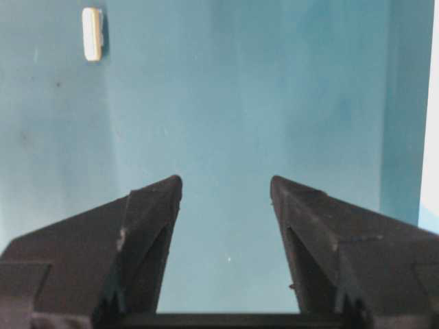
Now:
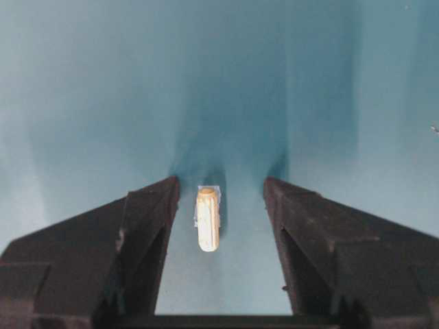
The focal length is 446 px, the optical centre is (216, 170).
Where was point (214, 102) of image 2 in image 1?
out of view
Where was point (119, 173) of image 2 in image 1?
[16, 23]
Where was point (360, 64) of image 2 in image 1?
out of view
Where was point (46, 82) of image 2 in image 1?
out of view
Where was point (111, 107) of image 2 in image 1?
out of view
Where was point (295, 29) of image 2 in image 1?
out of view
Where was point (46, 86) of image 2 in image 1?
out of view
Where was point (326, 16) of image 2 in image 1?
out of view
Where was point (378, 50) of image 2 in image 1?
out of view
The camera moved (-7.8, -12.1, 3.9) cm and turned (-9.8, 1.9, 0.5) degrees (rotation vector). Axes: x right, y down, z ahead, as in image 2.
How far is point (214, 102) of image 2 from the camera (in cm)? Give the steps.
In image 1: out of view, so can't triangulate
Depth: about 17.5 cm
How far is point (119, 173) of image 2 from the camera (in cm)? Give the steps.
In image 1: (16, 23)
Lens distortion: small
With the camera's turn undone = (16, 23) rotated by (9.8, -1.9, -0.5) degrees = (-20, -69)
Parallax in y = -69 - 173 = -242 px
Pixels from centre = -69 - 170 = -239 px
Depth = (focal length * move down - pixels from centre * move ahead) / parallax = (446 * (-12.1) - (-239) * 3.9) / (-242) = (-5396.6 - (-932.1)) / (-242) = -4464.5 / (-242) = 18.4 cm
